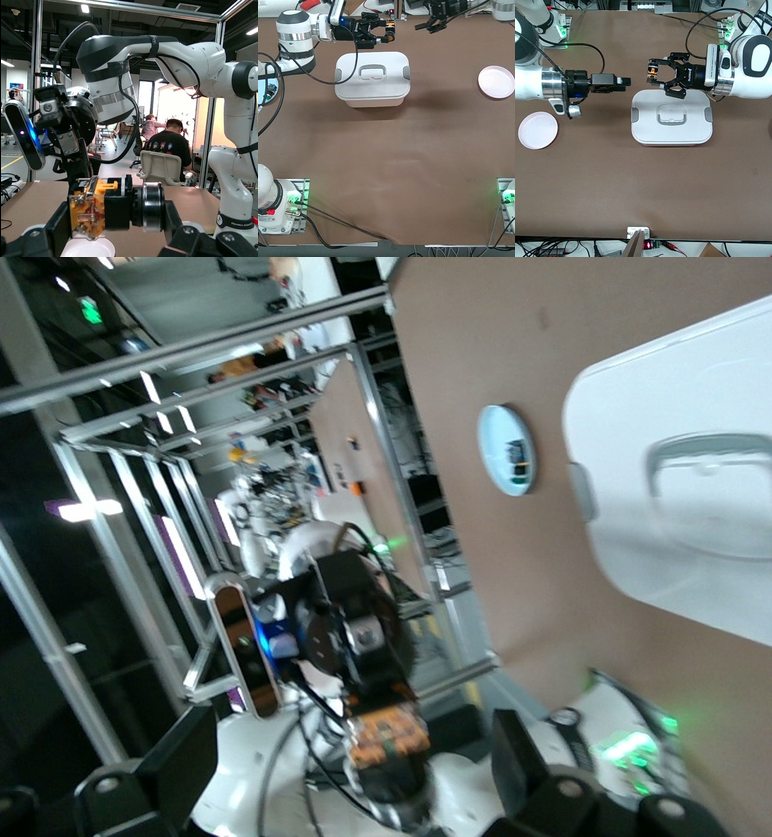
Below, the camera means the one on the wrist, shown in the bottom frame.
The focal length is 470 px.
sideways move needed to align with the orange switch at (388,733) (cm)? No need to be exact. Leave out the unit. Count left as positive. -1
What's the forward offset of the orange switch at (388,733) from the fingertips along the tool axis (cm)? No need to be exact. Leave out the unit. 8
